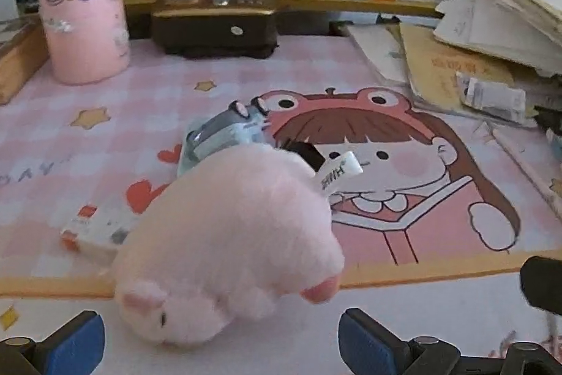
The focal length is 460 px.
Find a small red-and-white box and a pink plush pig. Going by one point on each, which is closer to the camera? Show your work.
Small red-and-white box: pixel (96, 235), depth ~ 26.4 cm
Pink plush pig: pixel (228, 244), depth ~ 18.7 cm
Depths: 18.7 < 26.4
Closer: pink plush pig
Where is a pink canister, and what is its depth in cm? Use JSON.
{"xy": [81, 2], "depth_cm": 38.8}
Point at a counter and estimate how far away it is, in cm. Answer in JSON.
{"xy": [50, 128], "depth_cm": 38.5}
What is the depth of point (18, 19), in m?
0.502
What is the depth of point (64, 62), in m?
0.431
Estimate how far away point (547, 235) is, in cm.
26.3
